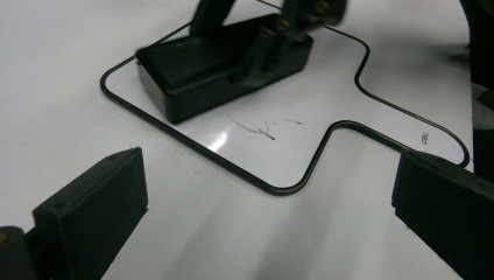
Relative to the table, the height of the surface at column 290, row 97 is 0 inches.
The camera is 5 inches above the table.
